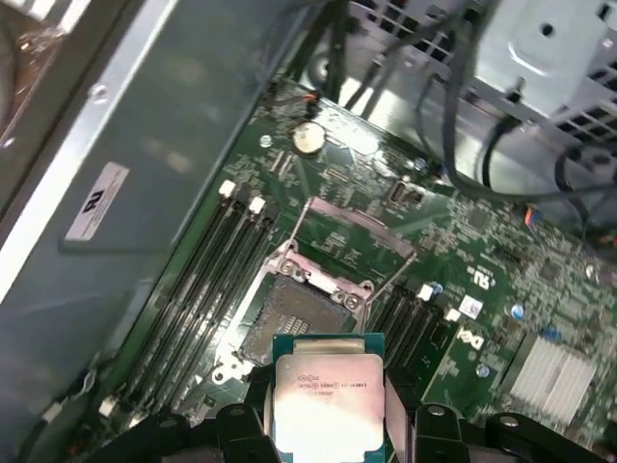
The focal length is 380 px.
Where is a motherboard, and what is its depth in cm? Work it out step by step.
Pixel: (329, 227)
Endpoints: (170, 260), (597, 270)
Size in the image = √((597 − 170)² + (270 − 260)²) = 427 px
Actual size ≈ 28.5 cm
Depth = focal length × actual size ÷ size in the image = 380 × 28.5 ÷ 427 = 25.4 cm
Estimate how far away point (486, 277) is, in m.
0.253
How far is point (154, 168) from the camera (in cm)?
16.5
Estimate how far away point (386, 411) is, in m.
0.140
